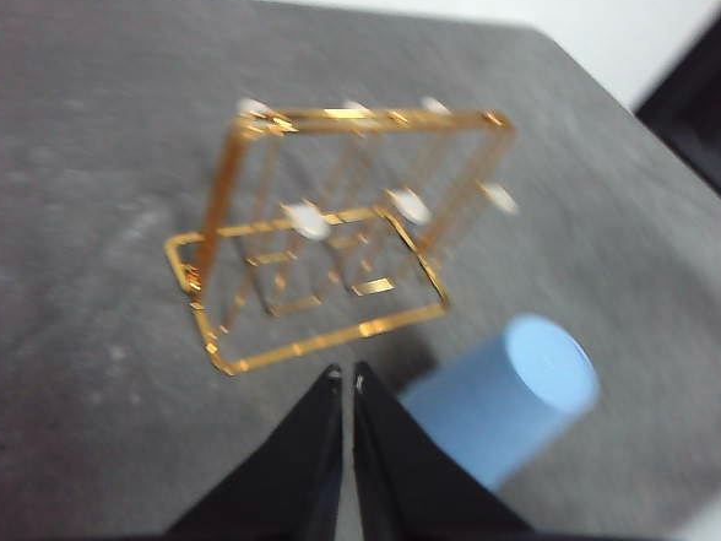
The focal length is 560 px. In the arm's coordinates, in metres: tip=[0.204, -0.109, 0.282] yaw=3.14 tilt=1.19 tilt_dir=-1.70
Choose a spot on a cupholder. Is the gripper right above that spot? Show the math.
Cupholder: pixel (315, 228)
Where the gripper would land: below the image
Gap right in the image ≈ 0.015 m
Gap up in the image ≈ 0.177 m
Image right, in the arm's axes = (cos(yaw), sin(yaw)) = (cos(3.14), sin(3.14)) = (-1.000, 0.002)
Image up, in the arm's axes = (-sin(yaw), cos(yaw)) = (-0.002, -1.000)
Move = gap right × image right + gap up × image up = 0.015 × (-1.000, 0.002) + 0.177 × (-0.002, -1.000) = (-0.015, -0.177) m
Goal = tip + move = (0.204, -0.109) + (-0.015, -0.177) = (0.189, -0.286) m
Length of the move = √((-0.015)² + (-0.177)²) = 0.178 m
Lined up (within 0.02 m)? 0.178 ≥ 0.02, so no
